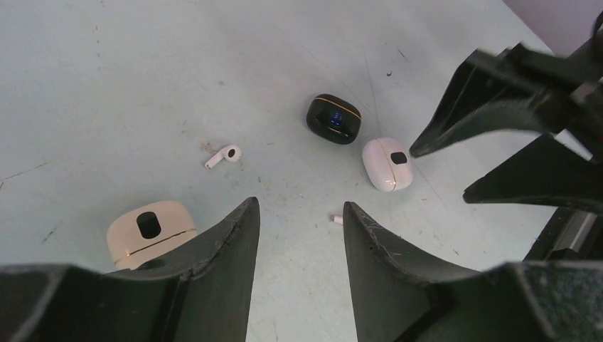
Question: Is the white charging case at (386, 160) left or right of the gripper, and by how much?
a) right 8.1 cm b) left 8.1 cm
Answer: a) right 8.1 cm

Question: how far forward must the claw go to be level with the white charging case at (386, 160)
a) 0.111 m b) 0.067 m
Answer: a) 0.111 m

